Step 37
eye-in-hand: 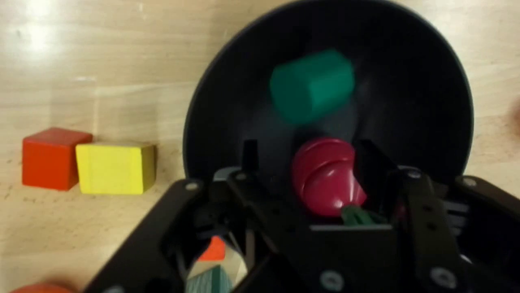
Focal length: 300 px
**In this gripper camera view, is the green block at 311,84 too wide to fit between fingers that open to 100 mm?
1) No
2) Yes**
1

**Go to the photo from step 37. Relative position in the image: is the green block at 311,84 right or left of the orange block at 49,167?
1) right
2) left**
1

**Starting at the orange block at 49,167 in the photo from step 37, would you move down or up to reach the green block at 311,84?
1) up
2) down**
1

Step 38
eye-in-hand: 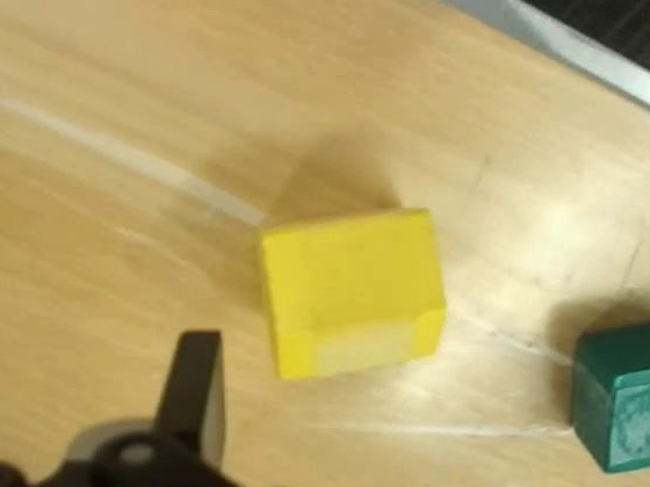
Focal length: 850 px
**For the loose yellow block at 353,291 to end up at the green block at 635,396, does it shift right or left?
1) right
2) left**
1

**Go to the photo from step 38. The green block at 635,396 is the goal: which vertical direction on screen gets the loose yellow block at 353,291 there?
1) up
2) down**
2

